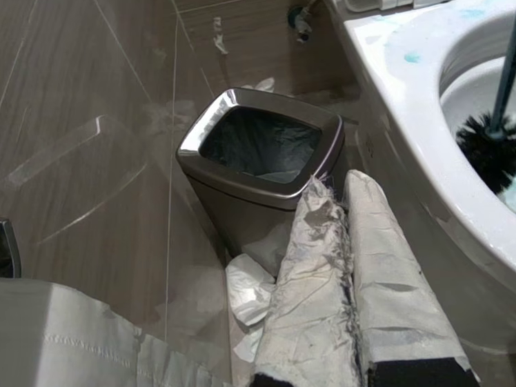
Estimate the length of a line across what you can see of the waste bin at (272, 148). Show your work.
Physical size ≈ 23.5 cm
Endpoints: (215, 225), (306, 103)
Size in pixels = √((306 − 215)² + (225 − 103)²) = 152 px
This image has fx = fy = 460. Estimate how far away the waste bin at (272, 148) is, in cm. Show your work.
Distance from the camera = focal length × physical size / size in pixels = 460 × 23.5 / 152 = 71.1 cm
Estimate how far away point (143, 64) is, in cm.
64.1
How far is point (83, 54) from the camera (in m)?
0.449
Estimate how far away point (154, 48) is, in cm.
71.9
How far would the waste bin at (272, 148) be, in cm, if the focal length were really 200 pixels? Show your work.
Distance from the camera = focal length × physical size / size in pixels = 200 × 23.5 / 152 = 30.9 cm
